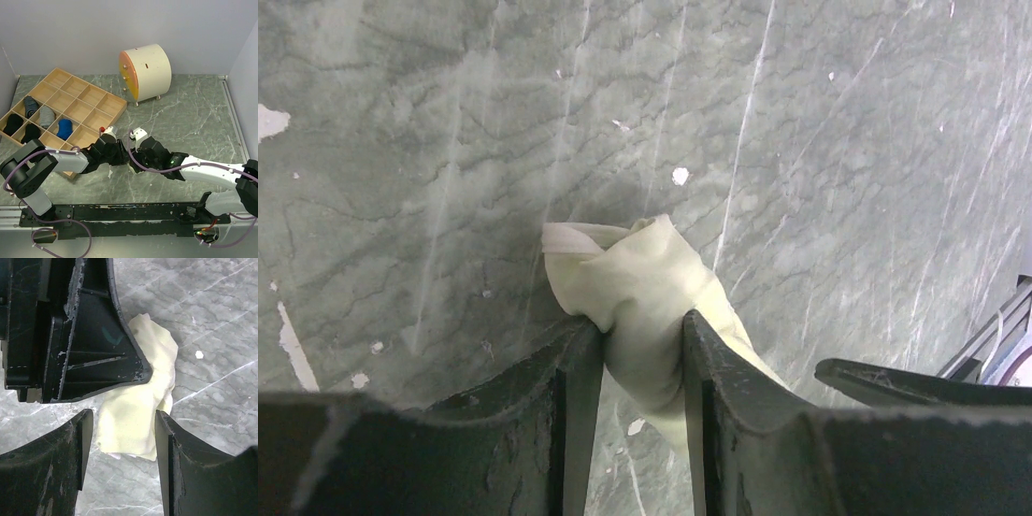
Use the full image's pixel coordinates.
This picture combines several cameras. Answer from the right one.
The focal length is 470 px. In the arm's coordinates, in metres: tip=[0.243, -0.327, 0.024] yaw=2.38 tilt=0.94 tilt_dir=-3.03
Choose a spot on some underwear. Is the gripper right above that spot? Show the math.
Underwear: at (631, 285)
Spot straight below the gripper: (619, 305)
Error right in the picture ≈ -0.017 m (measured in the arm's xy plane; from this camera angle, the point appears right of the landing spot)
Error up in the picture ≈ 0.016 m
Picture right, in the arm's axes = (cos(yaw), sin(yaw)) = (cos(2.38), sin(2.38)) = (-0.724, 0.690)
Picture up, in the arm's axes = (-sin(yaw), cos(yaw)) = (-0.690, -0.724)
Move = error right × picture right + error up × picture up = -0.017 × (-0.724, 0.690) + 0.016 × (-0.690, -0.724) = (0.001, -0.023) m
Target = tip + move = (0.243, -0.327) + (0.001, -0.023) = (0.244, -0.350) m
Length of the move = √(0.001² + (-0.023)²) = 0.023 m
Lined up (within 0.02 m)? 0.023 ≥ 0.02, so no
